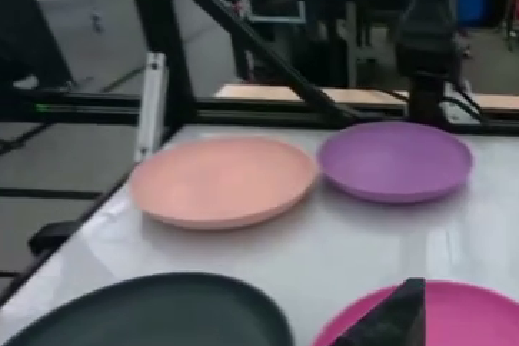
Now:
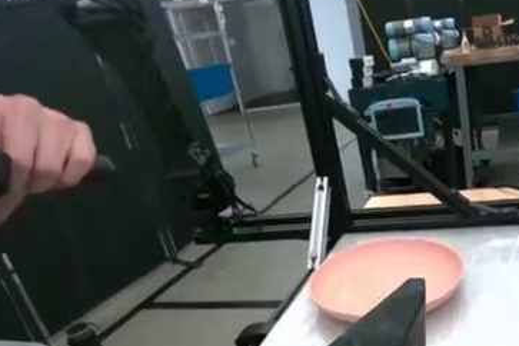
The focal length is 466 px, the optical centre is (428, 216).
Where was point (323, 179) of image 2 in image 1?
[158, 56]
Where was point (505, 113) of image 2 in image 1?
[394, 11]
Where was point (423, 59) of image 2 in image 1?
out of view
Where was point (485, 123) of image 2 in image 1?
[374, 19]
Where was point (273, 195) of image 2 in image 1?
[124, 69]
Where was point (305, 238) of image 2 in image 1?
[134, 124]
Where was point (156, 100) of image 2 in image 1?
out of view
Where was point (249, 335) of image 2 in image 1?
[48, 236]
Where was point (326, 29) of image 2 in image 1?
out of view
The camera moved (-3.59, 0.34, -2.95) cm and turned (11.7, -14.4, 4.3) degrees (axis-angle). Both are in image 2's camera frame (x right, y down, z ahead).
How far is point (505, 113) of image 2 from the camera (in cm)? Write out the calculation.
In image 1: (394, 11)
Lens distortion: small
Without the rotation = (394, 11) rotated by (-11.7, 14.4, -4.3) degrees = (500, 114)
Disparity in x = 500 - 505 = -5 px, too small to triangulate
Depth ~ 379.1 cm
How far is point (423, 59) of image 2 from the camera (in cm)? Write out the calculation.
In image 1: out of view, so can't triangulate
Depth ~ 269.6 cm
